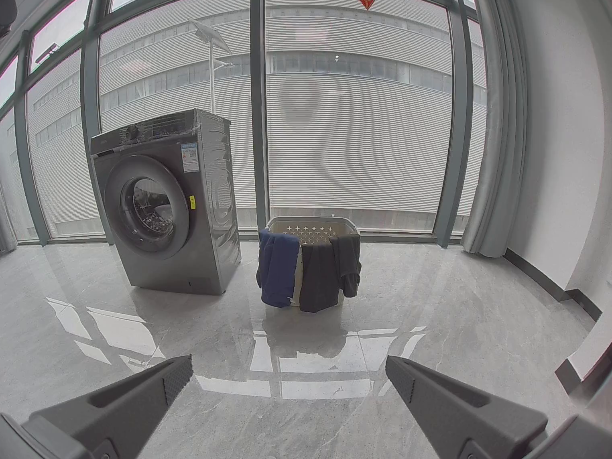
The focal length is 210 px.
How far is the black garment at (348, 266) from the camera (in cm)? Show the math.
Physical size ≈ 22.7 cm
Edges: (344, 236), (353, 296)
Size in the image = √((353 − 344)² + (296 − 236)²) = 61 px
Distance = focal length × physical size / size in the image = 210 × 22.7 / 61 = 78.1 cm
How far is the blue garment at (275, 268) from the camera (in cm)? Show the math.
Physical size ≈ 14.1 cm
Edges: (258, 266), (294, 271)
Size in the image = √((294 − 258)² + (271 − 266)²) = 36 px
Distance = focal length × physical size / size in the image = 210 × 14.1 / 36 = 82.2 cm
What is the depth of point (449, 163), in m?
1.29
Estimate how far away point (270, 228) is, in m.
0.95
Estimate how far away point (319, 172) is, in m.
1.45
